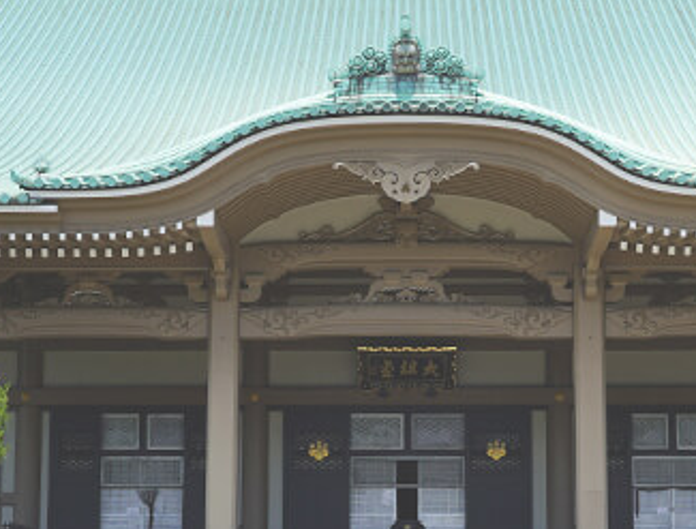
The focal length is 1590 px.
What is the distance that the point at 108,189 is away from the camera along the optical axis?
20.4 meters

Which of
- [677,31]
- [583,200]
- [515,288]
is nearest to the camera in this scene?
[583,200]

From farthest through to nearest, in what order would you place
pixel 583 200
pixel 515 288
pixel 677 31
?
pixel 677 31 > pixel 515 288 > pixel 583 200

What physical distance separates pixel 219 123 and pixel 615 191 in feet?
25.7

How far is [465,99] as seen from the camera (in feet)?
68.3

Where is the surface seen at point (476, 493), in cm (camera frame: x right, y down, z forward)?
(206, 368, 2534)

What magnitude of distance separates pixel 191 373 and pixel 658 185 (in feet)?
27.9

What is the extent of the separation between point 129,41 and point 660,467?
39.7 feet

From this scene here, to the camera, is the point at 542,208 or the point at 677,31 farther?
the point at 677,31

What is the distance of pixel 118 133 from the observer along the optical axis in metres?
25.3

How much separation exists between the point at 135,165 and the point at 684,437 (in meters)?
9.92

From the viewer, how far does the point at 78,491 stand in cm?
2541

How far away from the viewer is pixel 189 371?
25.0 m

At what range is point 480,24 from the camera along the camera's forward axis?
2908cm

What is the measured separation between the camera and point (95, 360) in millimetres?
25120

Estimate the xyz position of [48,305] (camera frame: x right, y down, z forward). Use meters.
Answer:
(-4.20, 0.57, 22.49)

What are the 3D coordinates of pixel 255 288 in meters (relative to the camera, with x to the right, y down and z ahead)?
(-1.29, 0.33, 22.32)

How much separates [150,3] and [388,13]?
15.1ft

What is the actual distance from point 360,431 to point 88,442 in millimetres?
4349

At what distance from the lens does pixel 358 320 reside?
72.4 ft

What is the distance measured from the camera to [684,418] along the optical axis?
25327 mm

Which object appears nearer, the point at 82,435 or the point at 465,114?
the point at 465,114
